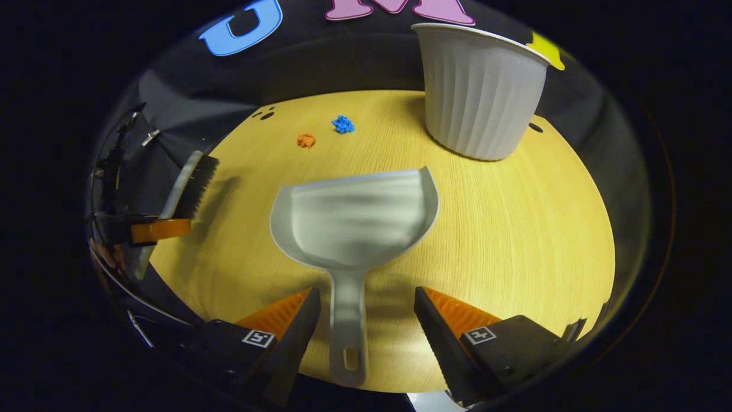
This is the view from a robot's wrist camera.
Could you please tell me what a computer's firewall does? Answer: A firewall monitors network traffic and blocks connections that its rules don't allow.
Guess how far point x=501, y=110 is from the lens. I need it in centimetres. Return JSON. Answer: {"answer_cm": 16.7}
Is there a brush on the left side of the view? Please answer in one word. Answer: Yes
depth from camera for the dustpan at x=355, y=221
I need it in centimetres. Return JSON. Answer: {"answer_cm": 22.0}
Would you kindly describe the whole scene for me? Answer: A wide-angle view shows a light wooden table with a grey dustpan, a pale ribbed bin, and small orange and blue scraps on it. A brush is held at the left, and two gripper fingers with orange pads reach in from the bottom. Colourful letters are visible on a dark background at the top.
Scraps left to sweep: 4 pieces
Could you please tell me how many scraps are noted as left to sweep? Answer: There are 4 pieces noted as left to sweep.
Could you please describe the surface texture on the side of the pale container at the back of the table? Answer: Its side has raised, slightly wavy vertical ridges.
